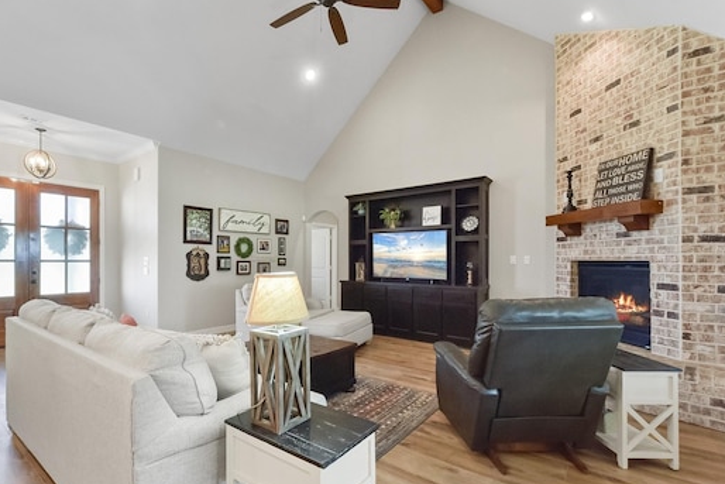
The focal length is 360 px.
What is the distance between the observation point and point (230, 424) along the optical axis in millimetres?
1346

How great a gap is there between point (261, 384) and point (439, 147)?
500cm

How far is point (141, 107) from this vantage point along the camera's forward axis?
14.6 ft

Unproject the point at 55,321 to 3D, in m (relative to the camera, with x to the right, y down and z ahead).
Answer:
(-1.83, 0.47, 2.03)

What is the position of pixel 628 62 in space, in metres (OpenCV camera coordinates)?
(2.41, -1.62, 3.57)

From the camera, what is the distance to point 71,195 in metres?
5.15

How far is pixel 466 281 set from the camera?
541 cm

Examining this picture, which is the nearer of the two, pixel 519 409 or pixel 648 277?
pixel 519 409

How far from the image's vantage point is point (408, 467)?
2.10 metres

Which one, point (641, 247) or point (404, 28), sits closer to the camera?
point (641, 247)

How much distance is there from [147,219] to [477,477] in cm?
521

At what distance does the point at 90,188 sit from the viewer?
5.35m

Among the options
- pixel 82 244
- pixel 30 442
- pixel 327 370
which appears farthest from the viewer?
pixel 82 244

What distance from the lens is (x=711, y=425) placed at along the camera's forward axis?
267cm

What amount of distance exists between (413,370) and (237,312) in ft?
8.65

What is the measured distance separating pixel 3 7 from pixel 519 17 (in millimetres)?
5104

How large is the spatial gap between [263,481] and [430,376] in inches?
108

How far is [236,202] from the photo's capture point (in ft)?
19.9

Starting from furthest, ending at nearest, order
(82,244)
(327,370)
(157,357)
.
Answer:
(82,244)
(327,370)
(157,357)

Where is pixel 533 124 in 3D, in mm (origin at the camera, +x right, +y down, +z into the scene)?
(2168, -1480, 4870)

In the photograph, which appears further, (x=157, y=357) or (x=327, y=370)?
(x=327, y=370)

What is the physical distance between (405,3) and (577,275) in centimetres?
432

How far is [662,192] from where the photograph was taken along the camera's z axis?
3148 millimetres
